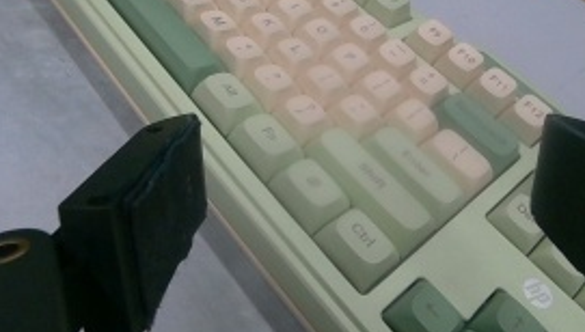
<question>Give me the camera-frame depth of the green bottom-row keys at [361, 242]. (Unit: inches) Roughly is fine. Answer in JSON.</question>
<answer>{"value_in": 6}</answer>
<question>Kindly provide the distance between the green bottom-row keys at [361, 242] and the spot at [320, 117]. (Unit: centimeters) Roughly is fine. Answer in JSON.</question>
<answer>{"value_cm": 5}</answer>
